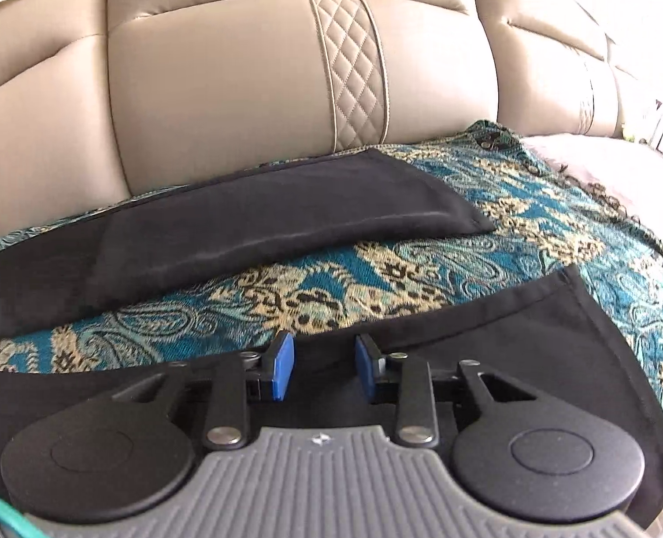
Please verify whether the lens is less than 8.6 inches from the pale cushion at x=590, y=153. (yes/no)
no

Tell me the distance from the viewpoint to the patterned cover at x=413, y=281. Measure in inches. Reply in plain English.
Somewhere near 8.1 inches.

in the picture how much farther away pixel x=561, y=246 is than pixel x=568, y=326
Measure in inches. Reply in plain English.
2.7 inches, approximately.

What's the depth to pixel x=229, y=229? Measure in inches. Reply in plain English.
9.6 inches.

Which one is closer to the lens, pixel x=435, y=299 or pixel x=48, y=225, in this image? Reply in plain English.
Looks like pixel x=435, y=299.

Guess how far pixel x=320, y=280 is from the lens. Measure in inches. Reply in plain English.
Roughly 8.1 inches.

